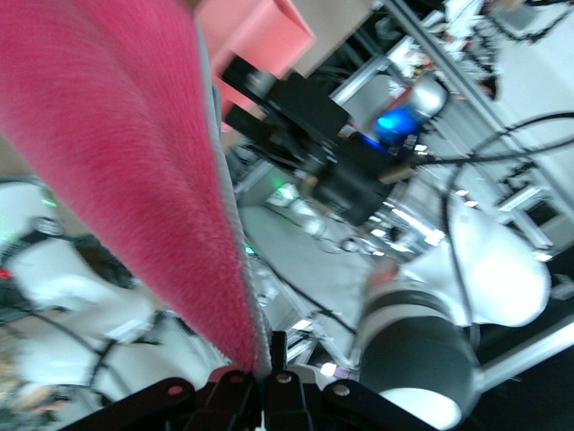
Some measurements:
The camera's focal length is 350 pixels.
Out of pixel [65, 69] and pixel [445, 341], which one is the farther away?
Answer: Pixel [445, 341]
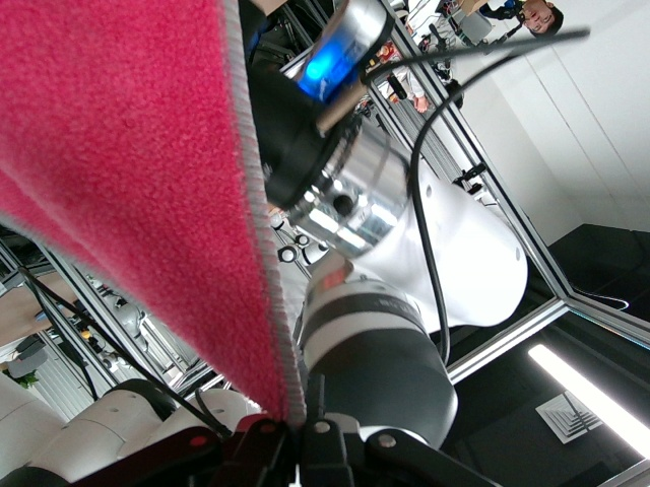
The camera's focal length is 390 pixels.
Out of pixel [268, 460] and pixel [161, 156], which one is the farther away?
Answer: Pixel [161, 156]
